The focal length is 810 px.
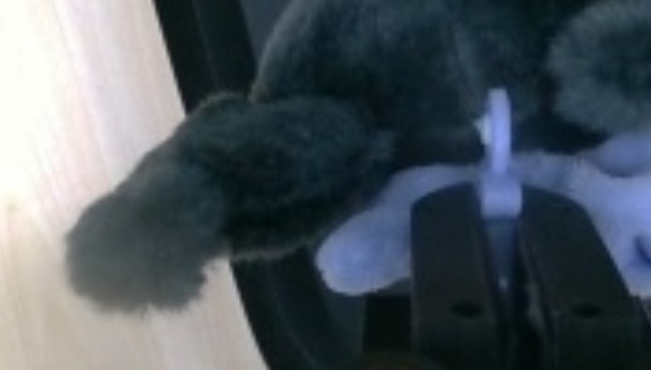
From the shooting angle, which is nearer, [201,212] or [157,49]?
[201,212]

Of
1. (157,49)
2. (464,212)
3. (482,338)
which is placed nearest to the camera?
(482,338)

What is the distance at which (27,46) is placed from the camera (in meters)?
0.288

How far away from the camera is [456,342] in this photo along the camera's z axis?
0.077 metres

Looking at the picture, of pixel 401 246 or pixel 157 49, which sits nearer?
pixel 401 246

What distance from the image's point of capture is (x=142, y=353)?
0.314m

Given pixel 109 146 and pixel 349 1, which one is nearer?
pixel 349 1

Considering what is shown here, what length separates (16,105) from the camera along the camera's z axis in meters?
0.295

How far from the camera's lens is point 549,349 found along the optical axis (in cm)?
7.7

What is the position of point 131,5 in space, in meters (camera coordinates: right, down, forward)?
(-0.063, -0.060, 0.278)

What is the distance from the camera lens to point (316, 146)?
10.2 cm

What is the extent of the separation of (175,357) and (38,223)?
7.0 cm

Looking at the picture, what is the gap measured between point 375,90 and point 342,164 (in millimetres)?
11

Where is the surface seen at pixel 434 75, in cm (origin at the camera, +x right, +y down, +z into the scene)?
(1.4, -1.4, 10.2)

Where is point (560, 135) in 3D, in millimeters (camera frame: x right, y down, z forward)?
(32, -7, 107)

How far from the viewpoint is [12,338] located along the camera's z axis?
32.2cm

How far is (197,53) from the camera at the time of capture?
27.7 cm

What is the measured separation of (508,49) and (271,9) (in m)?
0.182

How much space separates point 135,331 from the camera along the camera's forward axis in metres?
0.312

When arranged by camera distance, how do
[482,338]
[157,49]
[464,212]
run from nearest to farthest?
[482,338], [464,212], [157,49]

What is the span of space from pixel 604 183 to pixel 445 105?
0.026 meters

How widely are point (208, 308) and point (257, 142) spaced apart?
21.5cm
